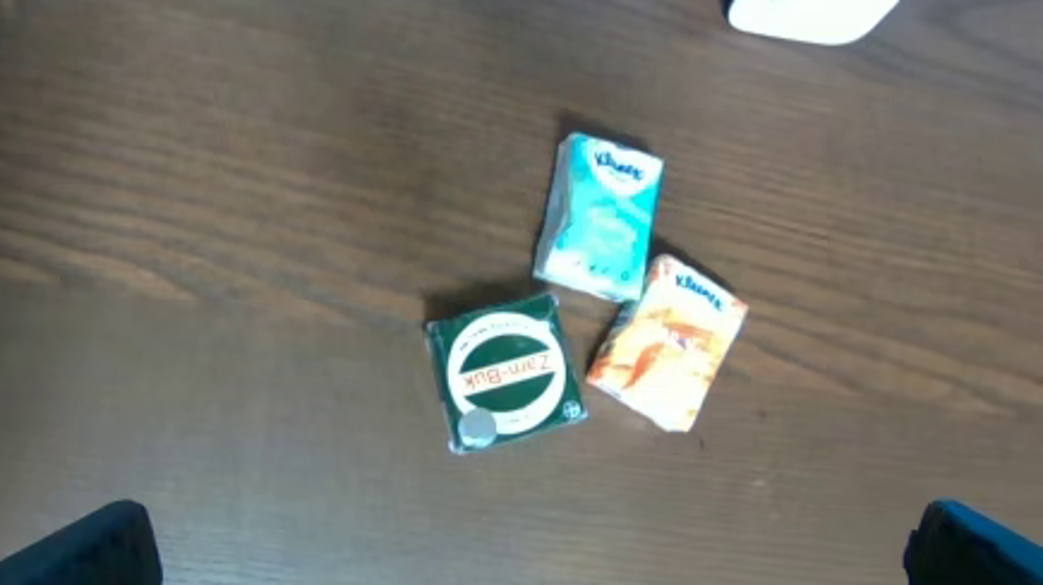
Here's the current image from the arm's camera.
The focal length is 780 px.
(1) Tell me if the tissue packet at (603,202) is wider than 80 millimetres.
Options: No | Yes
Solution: No
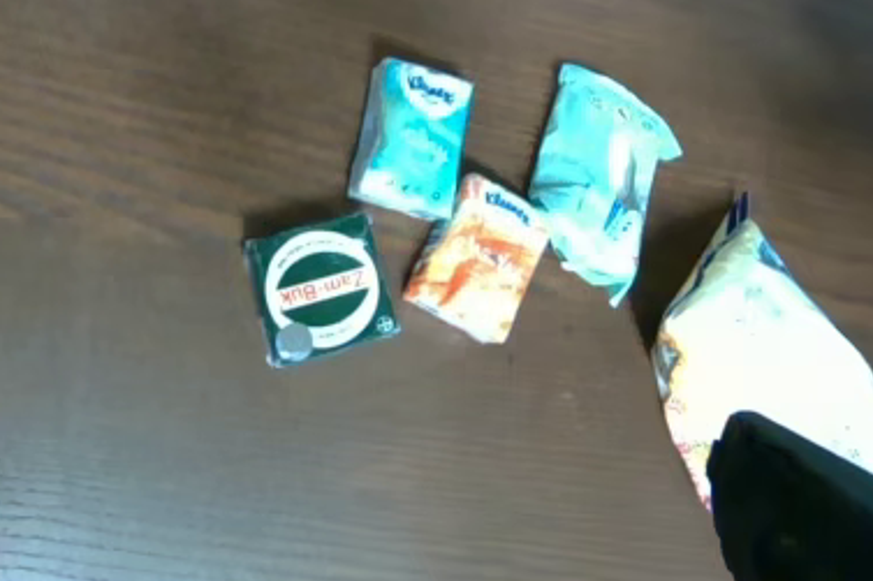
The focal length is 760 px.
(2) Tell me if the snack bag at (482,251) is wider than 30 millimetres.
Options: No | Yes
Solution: Yes
